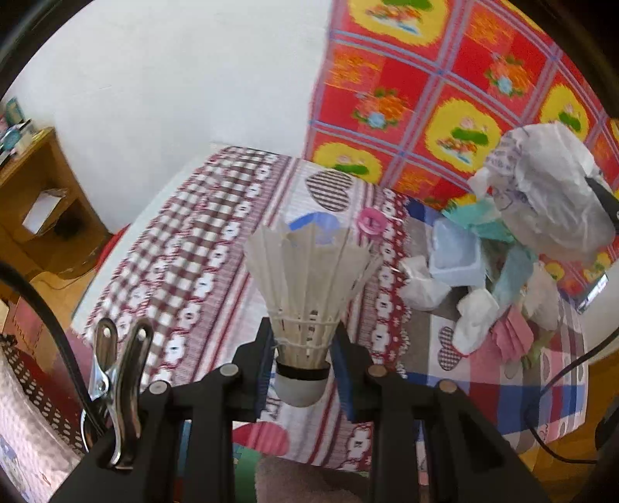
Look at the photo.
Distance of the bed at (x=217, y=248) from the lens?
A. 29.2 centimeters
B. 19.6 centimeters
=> A.
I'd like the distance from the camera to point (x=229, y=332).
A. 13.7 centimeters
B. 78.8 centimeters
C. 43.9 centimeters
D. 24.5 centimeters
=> D.
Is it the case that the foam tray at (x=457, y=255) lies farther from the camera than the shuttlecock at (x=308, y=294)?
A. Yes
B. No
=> A.
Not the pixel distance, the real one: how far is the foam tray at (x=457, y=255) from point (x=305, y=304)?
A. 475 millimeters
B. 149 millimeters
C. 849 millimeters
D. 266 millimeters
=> D.
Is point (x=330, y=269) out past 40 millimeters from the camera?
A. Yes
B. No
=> A.
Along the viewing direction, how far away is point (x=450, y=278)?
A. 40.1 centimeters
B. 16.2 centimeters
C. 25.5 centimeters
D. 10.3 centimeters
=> C.
